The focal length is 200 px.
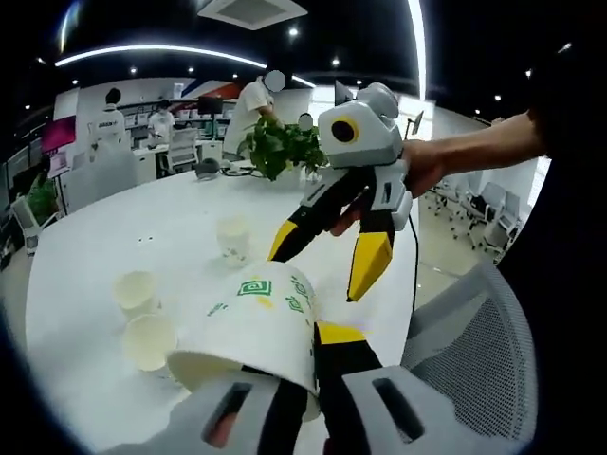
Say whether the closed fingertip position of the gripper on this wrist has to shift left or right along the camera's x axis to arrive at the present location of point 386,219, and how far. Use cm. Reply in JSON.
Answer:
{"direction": "right", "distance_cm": 6.2}

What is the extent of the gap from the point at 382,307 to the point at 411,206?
24.6 centimetres

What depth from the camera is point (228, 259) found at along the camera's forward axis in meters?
0.375

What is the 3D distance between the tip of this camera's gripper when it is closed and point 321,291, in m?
0.245

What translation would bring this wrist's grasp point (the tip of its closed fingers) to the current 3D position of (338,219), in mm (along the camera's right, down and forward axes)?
(37, -60, 107)

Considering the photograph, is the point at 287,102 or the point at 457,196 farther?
the point at 287,102

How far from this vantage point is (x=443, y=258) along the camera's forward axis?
205.9 cm

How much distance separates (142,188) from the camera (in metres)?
0.728

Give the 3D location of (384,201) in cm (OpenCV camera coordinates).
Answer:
(6.3, -2.2, 15.7)

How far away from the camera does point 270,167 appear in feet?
2.496

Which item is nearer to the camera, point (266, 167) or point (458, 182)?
point (266, 167)

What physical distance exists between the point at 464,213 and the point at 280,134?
15.436 ft

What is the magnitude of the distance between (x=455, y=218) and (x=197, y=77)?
23.088 ft

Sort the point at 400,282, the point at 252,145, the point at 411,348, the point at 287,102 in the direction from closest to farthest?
the point at 411,348
the point at 400,282
the point at 252,145
the point at 287,102

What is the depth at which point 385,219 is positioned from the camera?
0.145 meters

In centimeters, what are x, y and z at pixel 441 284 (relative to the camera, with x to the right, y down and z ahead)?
(133.0, 57.2, 162.7)

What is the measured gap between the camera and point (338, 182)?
211mm

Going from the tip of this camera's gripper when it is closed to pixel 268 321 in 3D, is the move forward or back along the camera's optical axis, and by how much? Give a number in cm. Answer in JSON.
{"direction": "back", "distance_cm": 5.4}

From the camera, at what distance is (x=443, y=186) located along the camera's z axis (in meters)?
3.722

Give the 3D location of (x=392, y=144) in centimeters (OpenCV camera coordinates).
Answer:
(7.8, -7.7, 16.4)

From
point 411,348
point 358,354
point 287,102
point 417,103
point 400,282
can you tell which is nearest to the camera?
point 358,354

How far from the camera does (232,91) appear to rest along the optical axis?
4.503 metres

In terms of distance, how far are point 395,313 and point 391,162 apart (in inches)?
10.83

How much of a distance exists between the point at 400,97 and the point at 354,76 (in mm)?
1350

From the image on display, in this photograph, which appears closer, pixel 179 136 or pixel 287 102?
pixel 179 136

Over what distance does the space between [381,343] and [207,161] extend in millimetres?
1051

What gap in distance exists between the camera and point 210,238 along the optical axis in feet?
1.510
